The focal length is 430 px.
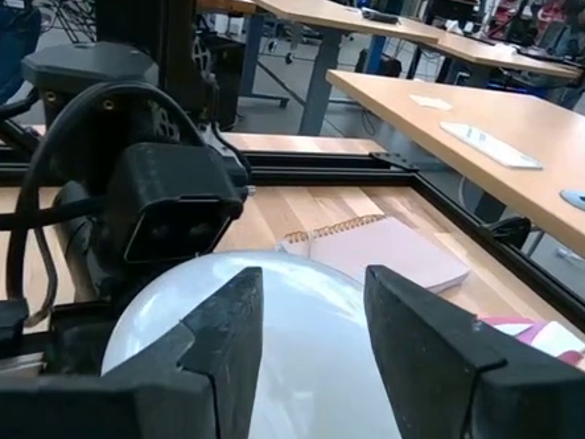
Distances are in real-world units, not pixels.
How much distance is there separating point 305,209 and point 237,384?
1.524 feet

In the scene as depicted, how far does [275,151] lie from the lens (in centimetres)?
62.2

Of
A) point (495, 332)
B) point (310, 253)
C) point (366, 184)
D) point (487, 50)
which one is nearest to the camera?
point (495, 332)

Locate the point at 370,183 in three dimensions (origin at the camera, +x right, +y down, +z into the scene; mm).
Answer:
(114, -54, 635)

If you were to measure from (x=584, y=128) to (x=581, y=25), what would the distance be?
6.710 ft

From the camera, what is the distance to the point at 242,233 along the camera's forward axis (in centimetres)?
46.1

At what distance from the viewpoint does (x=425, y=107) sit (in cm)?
88.7

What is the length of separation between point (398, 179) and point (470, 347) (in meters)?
0.606

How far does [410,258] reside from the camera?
462mm

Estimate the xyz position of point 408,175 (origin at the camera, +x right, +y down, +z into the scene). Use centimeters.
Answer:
(17.6, -6.8, 65.9)

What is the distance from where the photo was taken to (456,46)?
2.338 metres

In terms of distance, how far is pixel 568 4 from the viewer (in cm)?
261.9

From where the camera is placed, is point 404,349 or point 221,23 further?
point 221,23

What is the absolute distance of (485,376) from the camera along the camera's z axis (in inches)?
2.31

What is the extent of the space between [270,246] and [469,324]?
37.9 centimetres

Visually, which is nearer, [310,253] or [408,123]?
[310,253]

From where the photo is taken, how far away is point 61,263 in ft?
1.176

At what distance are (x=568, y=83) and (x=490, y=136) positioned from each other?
2381 mm

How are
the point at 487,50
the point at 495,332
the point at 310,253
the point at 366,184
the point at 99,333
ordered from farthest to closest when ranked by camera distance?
the point at 487,50, the point at 366,184, the point at 310,253, the point at 99,333, the point at 495,332

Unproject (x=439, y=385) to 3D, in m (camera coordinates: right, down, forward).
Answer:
(0.024, 0.027, 0.070)

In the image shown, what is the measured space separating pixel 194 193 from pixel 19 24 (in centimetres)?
194.6

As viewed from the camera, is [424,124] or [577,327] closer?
[577,327]

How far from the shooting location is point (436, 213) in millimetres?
604
